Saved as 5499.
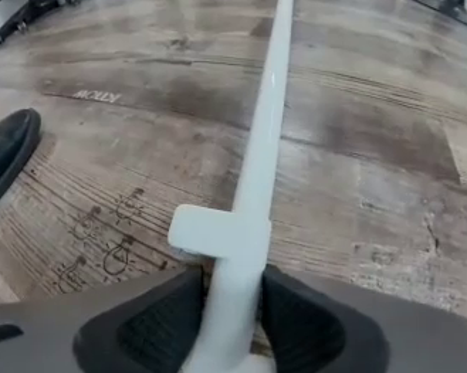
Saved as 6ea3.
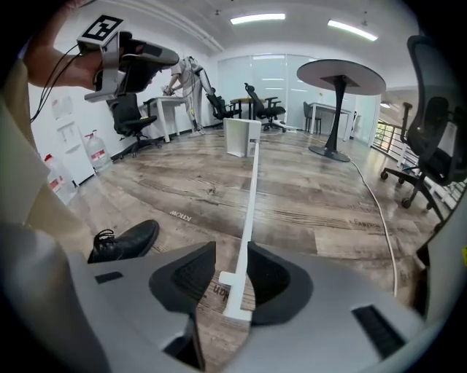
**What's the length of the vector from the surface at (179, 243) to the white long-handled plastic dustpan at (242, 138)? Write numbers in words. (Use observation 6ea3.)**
Sixty-two centimetres.

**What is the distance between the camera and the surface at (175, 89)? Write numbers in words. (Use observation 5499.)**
Twenty-one centimetres.

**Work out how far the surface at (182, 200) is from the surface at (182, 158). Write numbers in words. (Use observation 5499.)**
Four centimetres.

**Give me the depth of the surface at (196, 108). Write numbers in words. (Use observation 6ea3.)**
One hundred fifty-five centimetres.

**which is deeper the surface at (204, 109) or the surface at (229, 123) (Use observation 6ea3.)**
The surface at (204, 109).

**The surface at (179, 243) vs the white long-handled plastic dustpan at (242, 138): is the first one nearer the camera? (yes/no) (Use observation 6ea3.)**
Yes.

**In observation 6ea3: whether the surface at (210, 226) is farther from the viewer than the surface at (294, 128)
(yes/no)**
No.

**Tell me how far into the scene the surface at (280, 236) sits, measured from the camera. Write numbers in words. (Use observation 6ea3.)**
Twenty-five centimetres.

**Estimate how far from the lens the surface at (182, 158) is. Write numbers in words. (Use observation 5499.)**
Sixteen centimetres.

